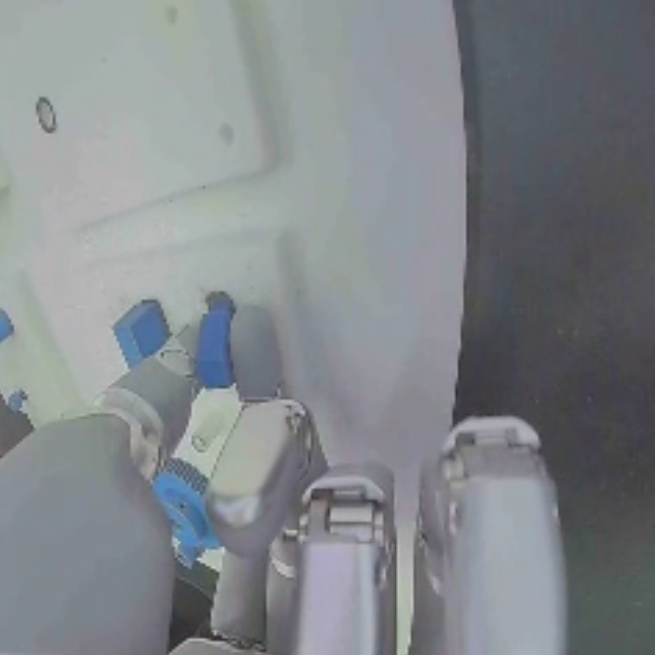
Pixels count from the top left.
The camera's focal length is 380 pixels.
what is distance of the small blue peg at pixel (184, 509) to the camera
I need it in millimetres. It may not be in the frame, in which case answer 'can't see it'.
about 184 mm

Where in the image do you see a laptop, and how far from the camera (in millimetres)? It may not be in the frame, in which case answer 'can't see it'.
can't see it

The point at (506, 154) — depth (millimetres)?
about 90 mm

